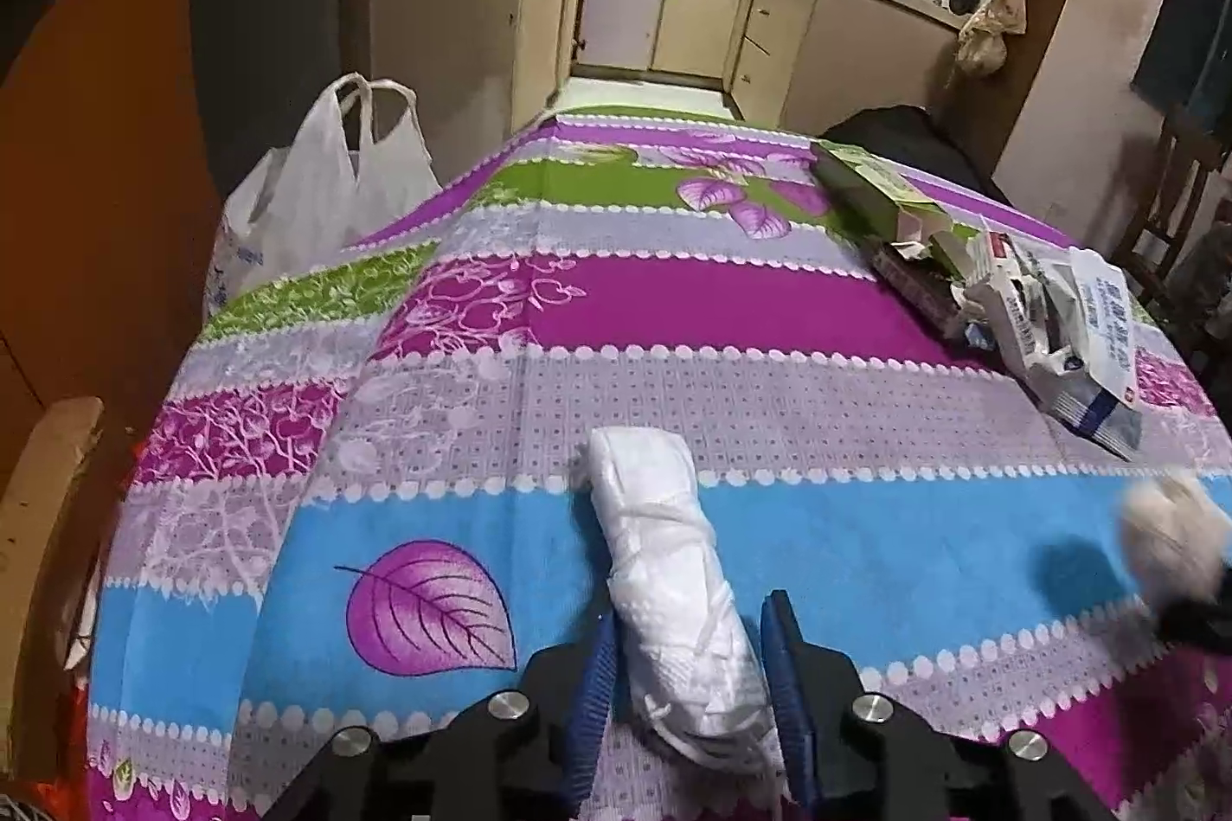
- Does sliding the green carton seen at (875, 193) across to the rolled white face mask bring it closer to the camera or take it farther from the camera?
- Closer.
- Against the white plastic bag seen at (321, 184), is the rolled white face mask nearer to or farther from the camera? Reply closer or farther.
- Closer.
- To put the green carton seen at (875, 193) where the white plastic bag seen at (321, 184) is, should it go right or left in the photo?
- Left.
- Which way, left or right, should the white plastic bag seen at (321, 184) be dragged across the image to reach the rolled white face mask?
- Right.
- To head to the green carton seen at (875, 193), should the rolled white face mask move down or up in the image?
- Up.
